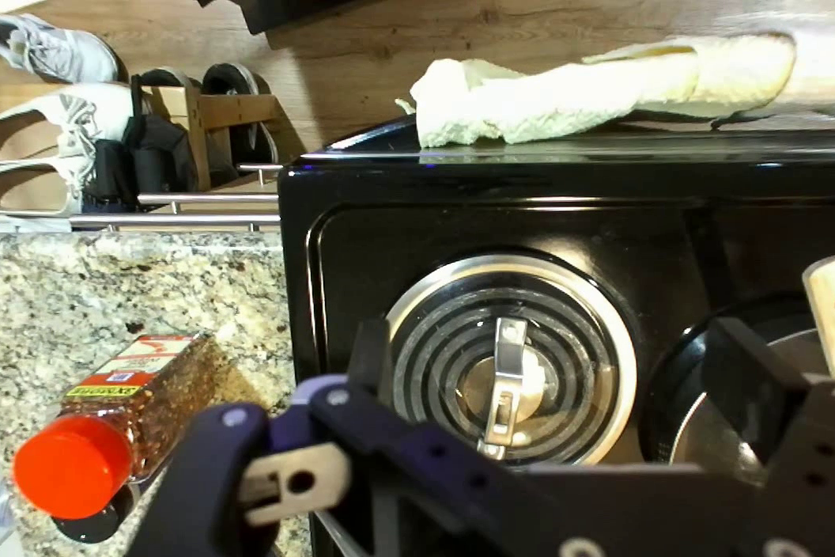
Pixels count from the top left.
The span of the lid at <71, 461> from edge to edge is 53 mm.
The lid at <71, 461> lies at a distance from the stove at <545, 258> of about 301 mm.
